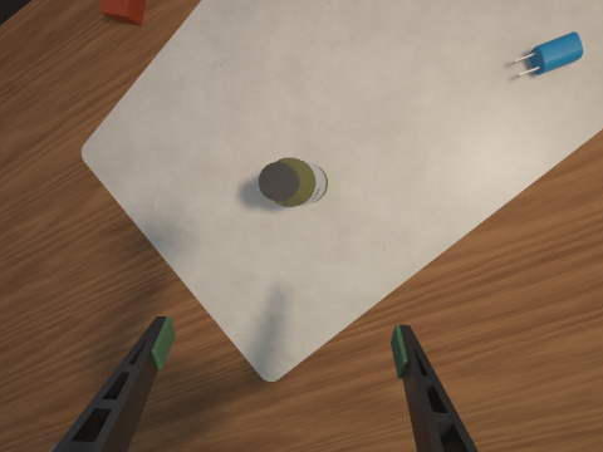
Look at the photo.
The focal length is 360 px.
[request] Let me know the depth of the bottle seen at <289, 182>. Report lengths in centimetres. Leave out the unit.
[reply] 27.2
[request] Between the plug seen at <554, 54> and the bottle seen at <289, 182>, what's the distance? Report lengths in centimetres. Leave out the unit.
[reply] 25.2
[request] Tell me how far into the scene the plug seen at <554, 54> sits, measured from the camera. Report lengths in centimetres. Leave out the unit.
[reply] 30.3
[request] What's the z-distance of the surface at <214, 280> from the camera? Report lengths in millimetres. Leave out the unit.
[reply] 424
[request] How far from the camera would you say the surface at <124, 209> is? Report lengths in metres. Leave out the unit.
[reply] 0.443
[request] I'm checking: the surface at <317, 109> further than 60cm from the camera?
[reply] Nope.
